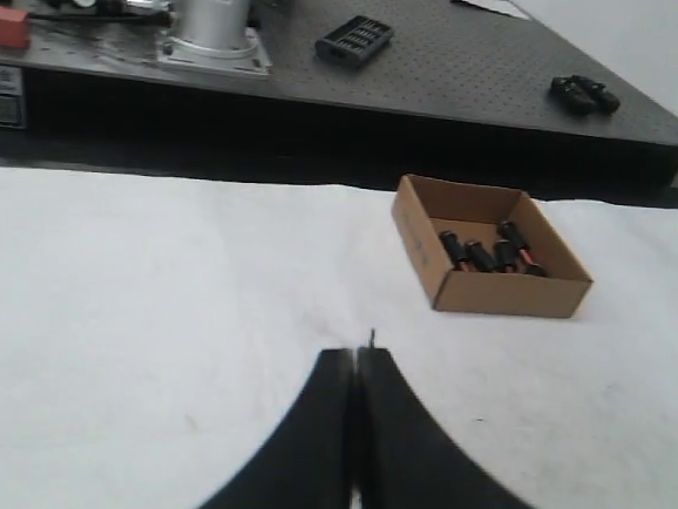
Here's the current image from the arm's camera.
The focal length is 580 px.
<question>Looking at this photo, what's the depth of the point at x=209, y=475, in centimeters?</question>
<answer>35.1</answer>
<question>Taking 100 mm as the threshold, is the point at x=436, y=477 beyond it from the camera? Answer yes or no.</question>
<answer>No</answer>
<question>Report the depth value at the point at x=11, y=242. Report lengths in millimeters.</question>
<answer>463</answer>
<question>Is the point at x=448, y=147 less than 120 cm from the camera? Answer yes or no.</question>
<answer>Yes</answer>
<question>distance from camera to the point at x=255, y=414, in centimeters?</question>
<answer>39.0</answer>
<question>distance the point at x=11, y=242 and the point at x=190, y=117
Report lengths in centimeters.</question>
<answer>27.6</answer>
